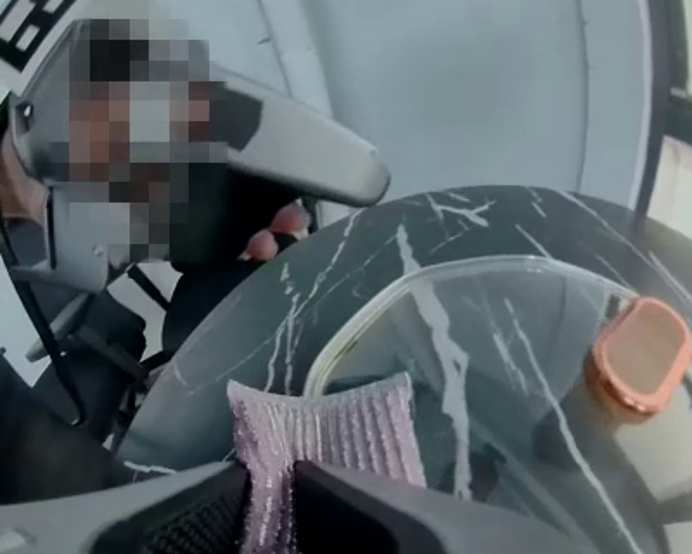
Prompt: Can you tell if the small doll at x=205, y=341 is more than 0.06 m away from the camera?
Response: This image doesn't seem to have a small doll in it.

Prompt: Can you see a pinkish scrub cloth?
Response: yes

